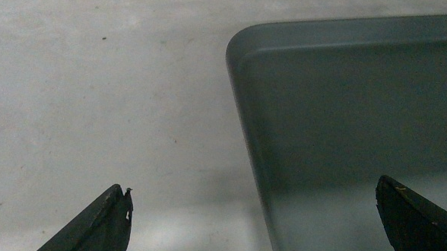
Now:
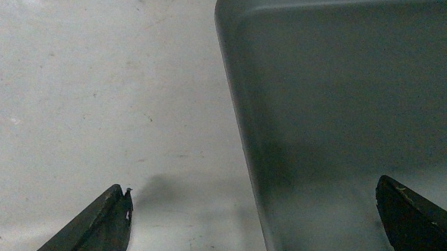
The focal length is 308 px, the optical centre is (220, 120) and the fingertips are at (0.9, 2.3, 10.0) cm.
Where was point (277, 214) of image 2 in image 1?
[277, 211]
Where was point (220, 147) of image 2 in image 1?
[232, 164]
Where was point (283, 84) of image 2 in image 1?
[282, 113]
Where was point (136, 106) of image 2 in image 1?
[163, 130]
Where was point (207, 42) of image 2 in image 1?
[220, 77]
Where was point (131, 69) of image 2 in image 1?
[158, 100]
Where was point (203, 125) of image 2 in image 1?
[217, 146]
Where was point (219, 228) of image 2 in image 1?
[232, 226]
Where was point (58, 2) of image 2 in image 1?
[94, 43]
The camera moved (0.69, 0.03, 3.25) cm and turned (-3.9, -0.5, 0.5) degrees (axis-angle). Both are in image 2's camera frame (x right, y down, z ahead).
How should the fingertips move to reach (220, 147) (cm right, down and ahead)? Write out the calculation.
In image 1: (232, 164)
Lens distortion: small
With the camera's turn undone = (232, 164) rotated by (3.9, 0.5, -0.5) degrees = (235, 143)
Disparity in x = 235 - 220 = 15 px
Pixels from centre = 235 - 220 = 15 px
Depth = (focal length * move right - pixels from centre * move ahead) / disparity = (308 * 0.69 - 15 * 3.25) / 15 = (212.52 - 48.75) / 15 = 163.77 / 15 = 10.9 cm
Right of the camera = (x - centre x) * depth / focal length = (220 - 220) * 10.9 / 308 = 0.0 cm
Down from the camera = (y - centre y) * depth / focal length = (147 - 120) * 10.9 / 308 = 1.0 cm
From the fingertips = (right, down, depth) - fingertips = (0.0, 1.0, 10.9) - (0.9, 2.3, 10.0) = (-0.9, -1.3, 0.9) cm
Is that point where the fingertips would close? maybe
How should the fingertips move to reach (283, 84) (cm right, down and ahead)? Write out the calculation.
In image 1: (282, 113)
Lens distortion: small
With the camera's turn undone = (282, 113) rotated by (3.9, 0.5, -0.5) degrees = (285, 91)
Disparity in y = 91 - 84 = 7 px, too small to triangulate
Depth by eye ~ 13.9 cm
Right of the camera = (x - centre x) * depth / focal length = (283 - 220) * 13.9 / 308 = 2.8 cm
Down from the camera = (y - centre y) * depth / focal length = (84 - 120) * 13.9 / 308 = -1.6 cm
From the fingertips = (right, down, depth) - fingertips = (2.8, -1.6, 13.9) - (0.9, 2.3, 10.0) = (1.9, -3.9, 3.9) cm
Is that point where the fingertips would close? no
